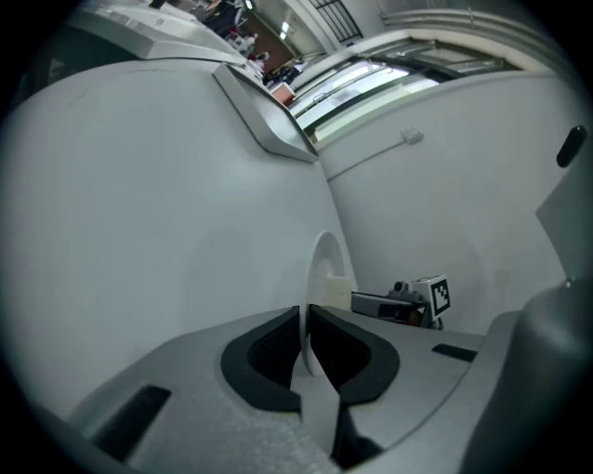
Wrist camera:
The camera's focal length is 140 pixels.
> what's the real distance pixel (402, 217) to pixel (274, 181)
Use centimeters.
52.4 cm
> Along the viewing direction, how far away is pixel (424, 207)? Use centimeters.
42.6 cm
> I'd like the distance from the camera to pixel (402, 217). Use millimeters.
474 mm
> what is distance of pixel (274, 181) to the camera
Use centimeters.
22.1 cm
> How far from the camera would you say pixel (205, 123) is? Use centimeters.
13.3 cm
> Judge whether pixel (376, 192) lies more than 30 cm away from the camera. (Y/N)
Y
